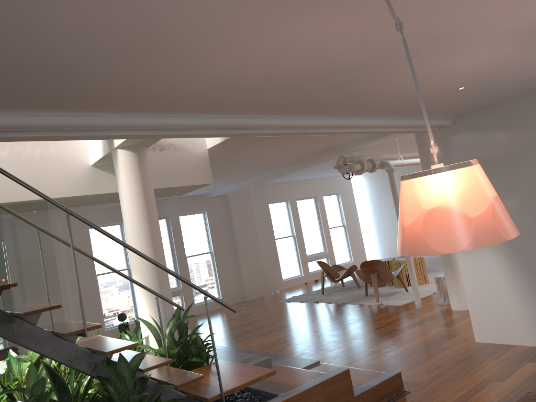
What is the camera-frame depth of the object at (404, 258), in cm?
934.1
